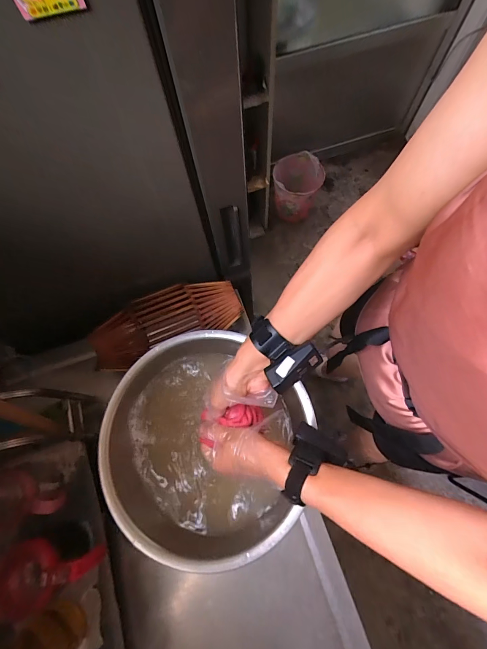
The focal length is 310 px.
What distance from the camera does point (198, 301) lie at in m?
0.660

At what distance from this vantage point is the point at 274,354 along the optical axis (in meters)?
0.402

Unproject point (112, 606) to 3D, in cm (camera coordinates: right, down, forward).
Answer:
(-20.7, 43.9, 51.5)

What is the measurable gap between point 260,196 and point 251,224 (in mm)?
161

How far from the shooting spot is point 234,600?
548mm

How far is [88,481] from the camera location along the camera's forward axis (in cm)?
56.7

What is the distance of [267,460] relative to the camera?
0.393 m

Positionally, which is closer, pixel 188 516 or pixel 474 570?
pixel 474 570

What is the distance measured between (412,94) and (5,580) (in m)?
2.635

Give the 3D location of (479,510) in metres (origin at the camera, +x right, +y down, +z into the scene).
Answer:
(0.214, 0.168, 0.295)

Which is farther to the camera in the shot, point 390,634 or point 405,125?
point 405,125

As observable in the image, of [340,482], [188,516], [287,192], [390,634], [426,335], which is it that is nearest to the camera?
[426,335]

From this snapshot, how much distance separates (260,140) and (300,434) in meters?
1.181

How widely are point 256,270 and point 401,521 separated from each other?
1.448 meters

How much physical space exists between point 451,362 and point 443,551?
0.175m

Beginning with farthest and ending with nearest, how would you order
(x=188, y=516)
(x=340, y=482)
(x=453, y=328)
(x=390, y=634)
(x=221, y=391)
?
(x=390, y=634)
(x=188, y=516)
(x=221, y=391)
(x=340, y=482)
(x=453, y=328)

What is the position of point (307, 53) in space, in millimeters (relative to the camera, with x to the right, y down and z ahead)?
(275, -1183, 1264)

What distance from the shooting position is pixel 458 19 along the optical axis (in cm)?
142.8

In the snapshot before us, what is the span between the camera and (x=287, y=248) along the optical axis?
1.773m

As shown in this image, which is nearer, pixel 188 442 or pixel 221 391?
pixel 221 391

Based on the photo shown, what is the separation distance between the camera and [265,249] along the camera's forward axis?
1.745 metres

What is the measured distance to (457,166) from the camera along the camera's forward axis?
215mm

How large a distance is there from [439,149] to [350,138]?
2.179m
